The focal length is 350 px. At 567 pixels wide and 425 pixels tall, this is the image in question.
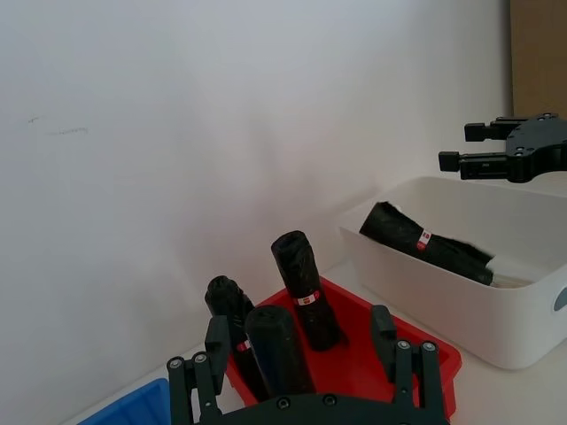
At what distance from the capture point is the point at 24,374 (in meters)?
0.431

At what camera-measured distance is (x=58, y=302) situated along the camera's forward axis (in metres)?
0.436

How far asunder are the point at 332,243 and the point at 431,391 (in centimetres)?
49.6

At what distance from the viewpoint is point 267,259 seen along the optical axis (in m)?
0.573

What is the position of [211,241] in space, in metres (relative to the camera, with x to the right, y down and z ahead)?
(-0.110, 0.050, 0.522)

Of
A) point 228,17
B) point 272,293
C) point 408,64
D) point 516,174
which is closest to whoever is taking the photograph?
point 516,174

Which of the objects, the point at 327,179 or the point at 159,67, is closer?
the point at 159,67

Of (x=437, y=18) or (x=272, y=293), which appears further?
(x=437, y=18)

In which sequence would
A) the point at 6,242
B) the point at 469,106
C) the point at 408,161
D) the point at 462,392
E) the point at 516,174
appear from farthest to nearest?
the point at 469,106, the point at 408,161, the point at 6,242, the point at 462,392, the point at 516,174

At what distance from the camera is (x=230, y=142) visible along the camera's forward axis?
0.509 metres

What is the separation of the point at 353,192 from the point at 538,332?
35.7 centimetres

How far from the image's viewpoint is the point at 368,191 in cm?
64.6

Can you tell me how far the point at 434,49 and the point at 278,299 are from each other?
0.545m

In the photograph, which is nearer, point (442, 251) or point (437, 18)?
point (442, 251)

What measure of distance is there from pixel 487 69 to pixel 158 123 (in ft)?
2.241

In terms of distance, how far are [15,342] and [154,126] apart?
31.5cm

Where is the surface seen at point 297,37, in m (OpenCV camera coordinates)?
(0.018, -0.257, 0.525)

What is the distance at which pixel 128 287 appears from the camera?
47.5cm

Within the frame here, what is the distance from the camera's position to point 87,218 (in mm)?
437

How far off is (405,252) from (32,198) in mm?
443

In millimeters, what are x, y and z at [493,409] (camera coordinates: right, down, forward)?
(197, 190, 326)

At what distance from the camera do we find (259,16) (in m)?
0.493

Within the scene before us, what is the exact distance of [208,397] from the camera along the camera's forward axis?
14.0 centimetres
